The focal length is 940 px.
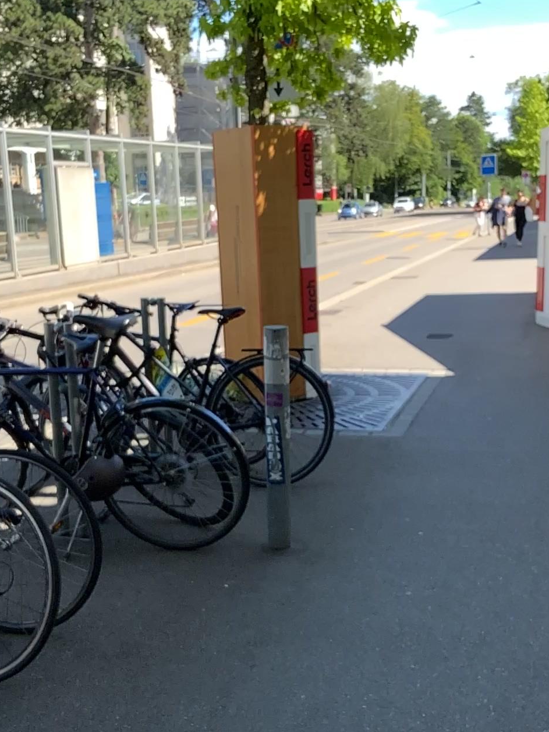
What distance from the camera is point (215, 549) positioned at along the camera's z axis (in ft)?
13.2

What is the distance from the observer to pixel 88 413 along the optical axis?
3.91m

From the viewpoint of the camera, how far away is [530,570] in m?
3.61

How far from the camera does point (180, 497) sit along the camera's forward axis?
3.96 meters

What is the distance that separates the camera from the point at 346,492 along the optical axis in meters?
4.73

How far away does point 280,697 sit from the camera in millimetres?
2763

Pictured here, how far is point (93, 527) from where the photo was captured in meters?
3.20

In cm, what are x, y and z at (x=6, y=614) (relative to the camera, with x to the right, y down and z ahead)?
(-98, 91, 341)

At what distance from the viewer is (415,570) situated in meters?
3.66

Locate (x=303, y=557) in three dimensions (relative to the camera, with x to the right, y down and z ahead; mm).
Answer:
(116, 793, 3867)

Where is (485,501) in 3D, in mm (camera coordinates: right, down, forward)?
(1002, 642, 4450)

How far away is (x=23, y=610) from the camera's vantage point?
11.3ft
